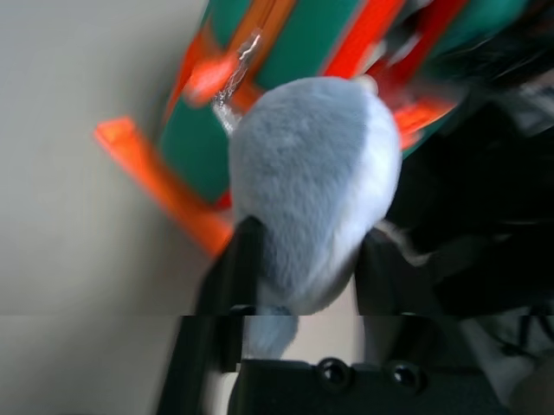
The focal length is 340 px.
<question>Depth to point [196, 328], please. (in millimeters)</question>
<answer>From where the picture was taken, point [196, 328] is about 76 millimeters away.</answer>
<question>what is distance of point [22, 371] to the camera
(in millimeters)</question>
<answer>The depth of point [22, 371] is 185 millimeters.</answer>
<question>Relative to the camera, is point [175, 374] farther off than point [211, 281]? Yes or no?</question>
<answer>no</answer>
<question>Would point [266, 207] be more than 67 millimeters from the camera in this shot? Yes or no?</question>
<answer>yes</answer>
